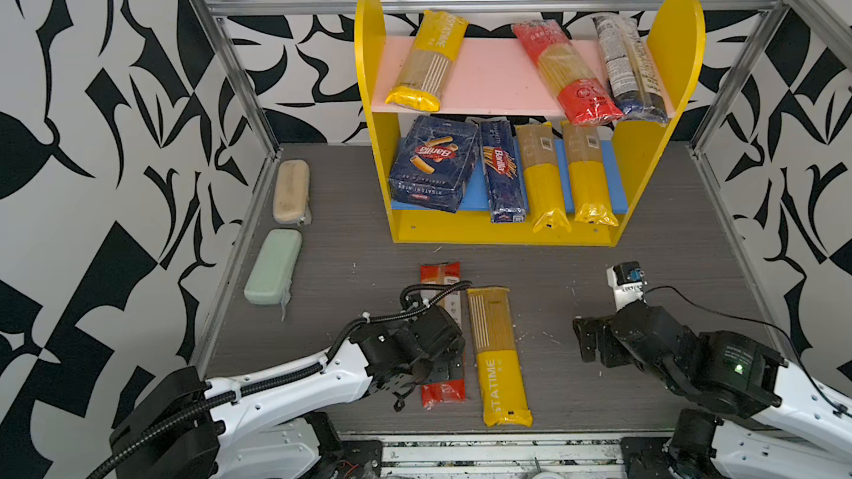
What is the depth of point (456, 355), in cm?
75.6
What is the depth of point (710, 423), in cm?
65.8
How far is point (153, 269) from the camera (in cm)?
81.9
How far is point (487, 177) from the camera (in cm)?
93.2
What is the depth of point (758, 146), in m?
1.035
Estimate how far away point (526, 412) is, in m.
0.796
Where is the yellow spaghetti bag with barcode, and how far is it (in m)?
(590, 176), 0.939 m
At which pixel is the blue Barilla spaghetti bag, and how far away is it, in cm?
(506, 185), 91.0 cm
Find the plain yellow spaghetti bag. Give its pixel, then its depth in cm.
(543, 173), 94.9 cm
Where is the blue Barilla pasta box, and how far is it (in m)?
(431, 162), 0.917 m
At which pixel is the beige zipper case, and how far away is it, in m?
(293, 197), 1.073 m
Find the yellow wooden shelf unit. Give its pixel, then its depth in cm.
(497, 162), 94.5 cm
